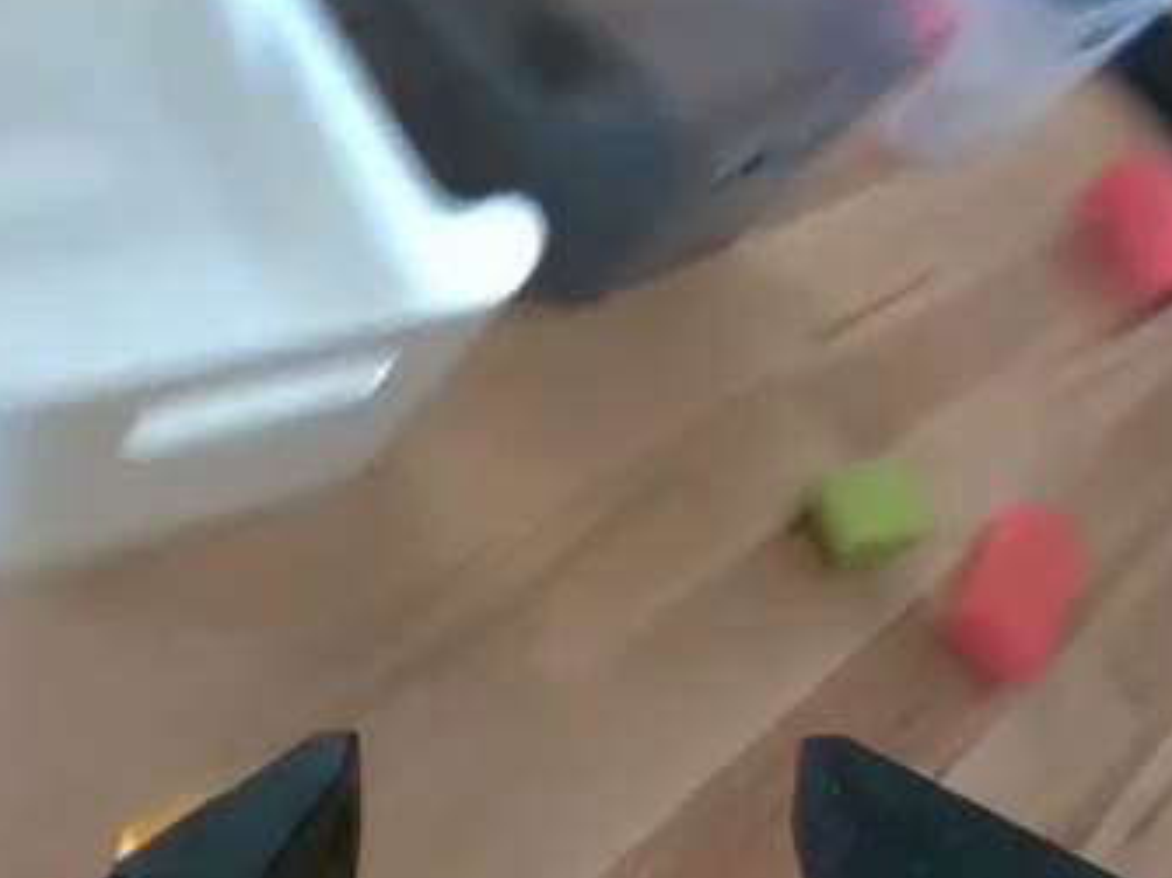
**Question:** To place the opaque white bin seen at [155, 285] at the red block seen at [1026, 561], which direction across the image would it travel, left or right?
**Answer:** Right.

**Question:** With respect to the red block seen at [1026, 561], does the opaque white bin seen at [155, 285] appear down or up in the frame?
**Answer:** Up.

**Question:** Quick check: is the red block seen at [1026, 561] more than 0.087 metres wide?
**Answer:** No.

